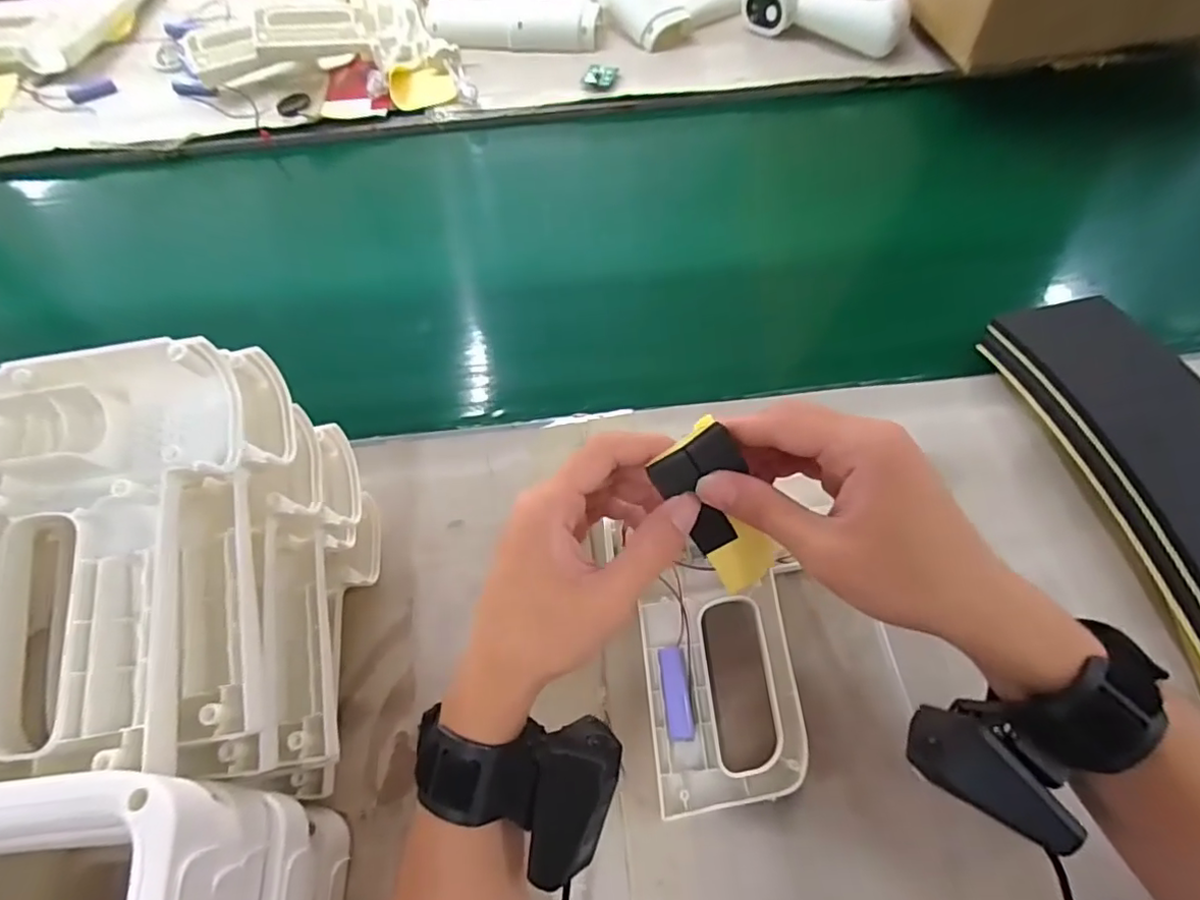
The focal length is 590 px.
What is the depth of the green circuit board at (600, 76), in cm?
67.6
